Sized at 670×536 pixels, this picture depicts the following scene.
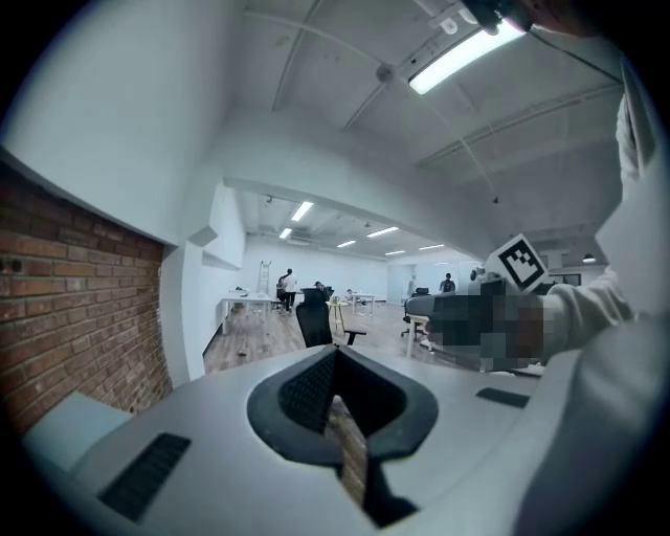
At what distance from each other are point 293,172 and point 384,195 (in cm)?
131.9

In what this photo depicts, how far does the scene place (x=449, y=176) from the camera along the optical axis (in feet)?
8.782

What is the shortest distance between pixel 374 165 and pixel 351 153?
403mm

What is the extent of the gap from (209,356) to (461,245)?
5567 millimetres

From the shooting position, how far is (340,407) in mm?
1268

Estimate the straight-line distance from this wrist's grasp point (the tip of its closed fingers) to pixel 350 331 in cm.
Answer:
166.3

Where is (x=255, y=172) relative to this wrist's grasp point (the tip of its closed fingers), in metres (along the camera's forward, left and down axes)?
(1.251, 0.800, -1.019)

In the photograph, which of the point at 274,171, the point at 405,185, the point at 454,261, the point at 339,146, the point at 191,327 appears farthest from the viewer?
the point at 454,261

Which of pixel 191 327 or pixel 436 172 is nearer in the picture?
pixel 191 327

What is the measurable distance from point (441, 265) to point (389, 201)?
4094mm

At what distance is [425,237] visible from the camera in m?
2.866

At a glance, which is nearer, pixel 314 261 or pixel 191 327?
pixel 191 327

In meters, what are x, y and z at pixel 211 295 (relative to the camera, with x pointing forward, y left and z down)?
(2.446, 2.230, 0.510)

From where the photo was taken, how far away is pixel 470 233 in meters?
3.641

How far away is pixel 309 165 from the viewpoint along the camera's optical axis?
63.90 inches

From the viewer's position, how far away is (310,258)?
6046mm

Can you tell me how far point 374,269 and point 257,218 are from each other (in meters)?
4.650

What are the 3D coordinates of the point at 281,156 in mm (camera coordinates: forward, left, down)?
(1473, 583, -1217)

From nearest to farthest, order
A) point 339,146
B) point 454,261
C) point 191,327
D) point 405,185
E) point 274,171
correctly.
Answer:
point 191,327, point 274,171, point 339,146, point 405,185, point 454,261

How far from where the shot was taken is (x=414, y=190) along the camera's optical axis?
2465 millimetres

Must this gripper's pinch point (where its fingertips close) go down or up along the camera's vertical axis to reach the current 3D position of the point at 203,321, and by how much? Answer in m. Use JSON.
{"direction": "down", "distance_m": 0.779}

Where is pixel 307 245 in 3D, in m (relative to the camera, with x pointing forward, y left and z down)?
(6.034, 1.057, -0.866)

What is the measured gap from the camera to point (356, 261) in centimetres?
604.5

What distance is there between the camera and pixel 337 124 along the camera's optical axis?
1.722 m

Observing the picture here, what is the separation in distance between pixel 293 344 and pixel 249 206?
386.7cm

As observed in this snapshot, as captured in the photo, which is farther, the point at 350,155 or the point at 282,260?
the point at 282,260

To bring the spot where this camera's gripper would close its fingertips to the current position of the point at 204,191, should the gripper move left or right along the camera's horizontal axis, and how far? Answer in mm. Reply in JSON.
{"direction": "left", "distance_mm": 1113}
